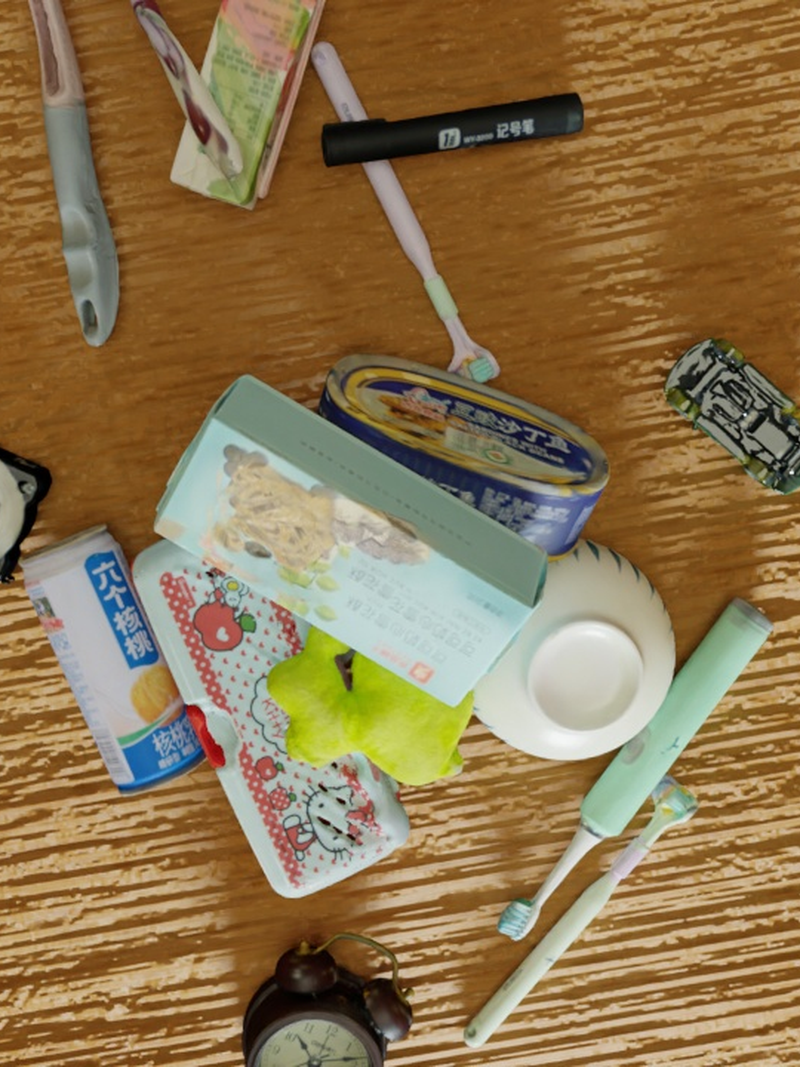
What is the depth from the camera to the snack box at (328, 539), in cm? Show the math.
Opposite edges: (186, 447), (513, 640)
Actual span across the line of sight ≈ 17.9 cm
Span in the image = √((513 − 186)² + (640 − 447)²) = 380 px
Focal length ≈ 1360 px
Distance from the camera = focal length × actual span / span in the image = 1360 × 17.9 / 380 = 64.1 cm
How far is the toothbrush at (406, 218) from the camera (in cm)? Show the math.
Opposite edges: (311, 49), (485, 383)
Actual span across the line of sight ≈ 19.1 cm
Span in the image = √((485 − 311)² + (383 − 49)²) = 377 px
Distance from the camera = focal length × actual span / span in the image = 1360 × 19.1 / 377 = 68.9 cm
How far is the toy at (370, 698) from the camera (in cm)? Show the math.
Opposite edges: (267, 677), (461, 762)
Actual span across the line of sight ≈ 10.5 cm
Span in the image = √((461 − 267)² + (762 − 677)²) = 212 px
Distance from the camera = focal length × actual span / span in the image = 1360 × 10.5 / 212 = 67.4 cm
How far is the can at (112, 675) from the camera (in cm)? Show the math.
Opposite edges: (62, 541), (165, 781)
Actual span across the line of sight ≈ 13.6 cm
Span in the image = √((165 − 62)² + (781 − 541)²) = 261 px
Distance from the camera = focal length × actual span / span in the image = 1360 × 13.6 / 261 = 70.9 cm
